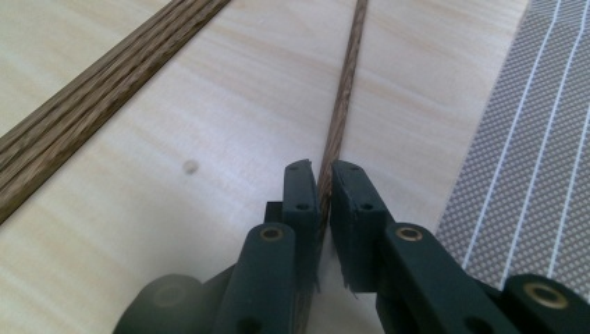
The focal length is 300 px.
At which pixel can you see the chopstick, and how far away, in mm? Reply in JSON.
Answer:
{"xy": [341, 118], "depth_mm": 130}

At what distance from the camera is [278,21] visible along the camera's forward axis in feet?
0.506

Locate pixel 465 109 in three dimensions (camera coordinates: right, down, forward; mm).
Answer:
(74, -25, 131)

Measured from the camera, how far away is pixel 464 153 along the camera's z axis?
0.401 ft

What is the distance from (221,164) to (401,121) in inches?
3.05

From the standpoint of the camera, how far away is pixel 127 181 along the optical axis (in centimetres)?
12.0

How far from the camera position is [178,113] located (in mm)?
132

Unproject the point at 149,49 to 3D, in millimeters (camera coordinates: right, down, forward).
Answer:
(-68, -55, 142)

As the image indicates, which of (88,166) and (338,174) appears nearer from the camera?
(338,174)

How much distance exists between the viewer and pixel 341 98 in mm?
134

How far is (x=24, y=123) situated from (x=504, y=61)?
215 mm

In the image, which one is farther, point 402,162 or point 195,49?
point 195,49

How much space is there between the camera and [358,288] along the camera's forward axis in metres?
0.077

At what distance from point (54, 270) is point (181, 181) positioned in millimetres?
53

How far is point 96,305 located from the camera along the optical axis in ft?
0.333

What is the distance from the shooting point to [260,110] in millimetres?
132

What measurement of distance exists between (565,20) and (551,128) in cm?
6.8

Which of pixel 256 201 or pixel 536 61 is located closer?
pixel 256 201
